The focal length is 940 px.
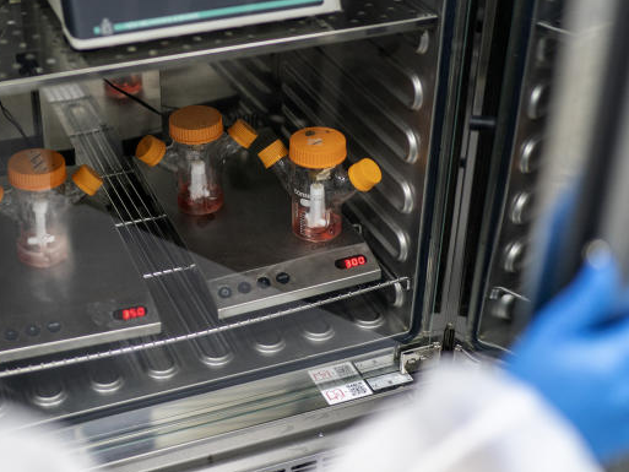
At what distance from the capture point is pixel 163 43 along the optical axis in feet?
4.14

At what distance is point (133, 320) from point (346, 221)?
0.46 metres

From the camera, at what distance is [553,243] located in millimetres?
731

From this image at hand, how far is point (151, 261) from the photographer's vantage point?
161cm

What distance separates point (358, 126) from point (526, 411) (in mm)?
1118

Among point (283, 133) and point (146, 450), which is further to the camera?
point (283, 133)

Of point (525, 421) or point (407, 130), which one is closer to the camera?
point (525, 421)

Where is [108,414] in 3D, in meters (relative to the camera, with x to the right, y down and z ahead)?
(-0.32, 0.27, 1.41)

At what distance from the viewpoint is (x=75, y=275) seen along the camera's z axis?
1.50 m

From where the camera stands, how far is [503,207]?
1.40 meters

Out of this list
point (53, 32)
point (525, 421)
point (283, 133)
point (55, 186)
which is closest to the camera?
point (525, 421)

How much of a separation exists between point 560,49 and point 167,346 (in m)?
0.76

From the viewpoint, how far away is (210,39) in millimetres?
1273

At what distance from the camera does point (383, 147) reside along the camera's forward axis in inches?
63.9

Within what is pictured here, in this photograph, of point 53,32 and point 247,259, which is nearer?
point 53,32

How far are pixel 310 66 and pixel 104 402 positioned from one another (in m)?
0.76

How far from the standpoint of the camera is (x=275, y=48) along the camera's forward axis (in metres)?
1.28

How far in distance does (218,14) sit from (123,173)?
1.84 ft

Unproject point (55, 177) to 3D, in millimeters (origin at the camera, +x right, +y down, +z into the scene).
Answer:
(-411, -93, 1453)

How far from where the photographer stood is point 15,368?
1385 mm

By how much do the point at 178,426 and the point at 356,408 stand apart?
283 mm

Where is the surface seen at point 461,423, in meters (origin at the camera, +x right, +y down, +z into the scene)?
(0.09, 0.12, 0.62)

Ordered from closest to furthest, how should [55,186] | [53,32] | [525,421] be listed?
[525,421] → [53,32] → [55,186]
